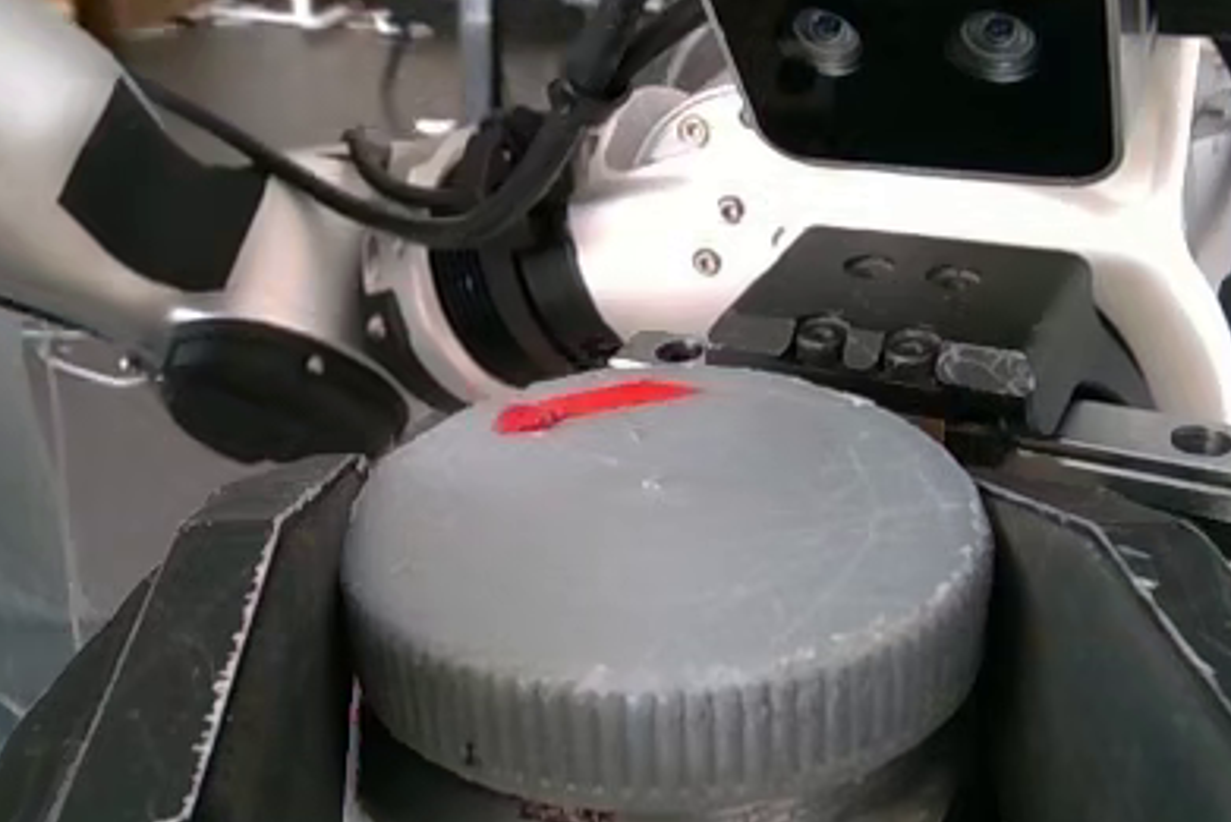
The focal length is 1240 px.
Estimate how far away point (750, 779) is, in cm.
7.5
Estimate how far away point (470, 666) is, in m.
0.076
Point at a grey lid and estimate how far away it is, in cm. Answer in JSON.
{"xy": [703, 599], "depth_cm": 8.1}
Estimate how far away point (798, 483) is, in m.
0.092
